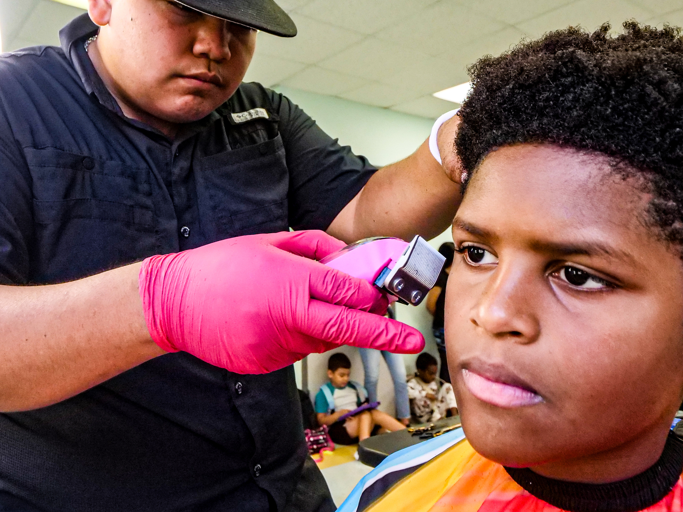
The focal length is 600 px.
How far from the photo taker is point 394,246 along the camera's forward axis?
856 millimetres

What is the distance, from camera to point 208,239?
1.14m

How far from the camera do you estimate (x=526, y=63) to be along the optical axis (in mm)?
879

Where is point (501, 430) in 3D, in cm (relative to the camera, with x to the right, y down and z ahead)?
(19, 21, 76)

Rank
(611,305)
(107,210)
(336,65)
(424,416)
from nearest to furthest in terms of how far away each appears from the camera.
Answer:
1. (611,305)
2. (107,210)
3. (336,65)
4. (424,416)

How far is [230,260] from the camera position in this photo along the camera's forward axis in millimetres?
785

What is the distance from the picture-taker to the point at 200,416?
1.05m

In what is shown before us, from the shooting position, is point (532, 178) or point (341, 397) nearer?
point (532, 178)

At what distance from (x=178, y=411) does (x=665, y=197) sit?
0.81m

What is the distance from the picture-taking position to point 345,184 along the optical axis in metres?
1.38

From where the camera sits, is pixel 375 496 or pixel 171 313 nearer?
pixel 171 313

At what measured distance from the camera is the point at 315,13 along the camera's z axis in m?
3.97

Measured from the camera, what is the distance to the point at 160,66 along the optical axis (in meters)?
1.02

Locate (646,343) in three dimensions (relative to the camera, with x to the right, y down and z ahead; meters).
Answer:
(0.36, 0.10, 0.75)

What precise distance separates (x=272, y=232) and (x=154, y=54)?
415mm

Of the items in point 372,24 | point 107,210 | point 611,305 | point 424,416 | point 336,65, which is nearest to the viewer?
point 611,305

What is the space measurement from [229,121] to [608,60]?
749mm

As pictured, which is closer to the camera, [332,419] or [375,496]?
[375,496]

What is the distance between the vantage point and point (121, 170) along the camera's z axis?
3.47 ft

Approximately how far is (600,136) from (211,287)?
532mm

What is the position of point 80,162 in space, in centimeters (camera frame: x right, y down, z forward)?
(-46, -16, 101)

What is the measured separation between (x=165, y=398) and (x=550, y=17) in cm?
408

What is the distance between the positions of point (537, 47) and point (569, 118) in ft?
0.60
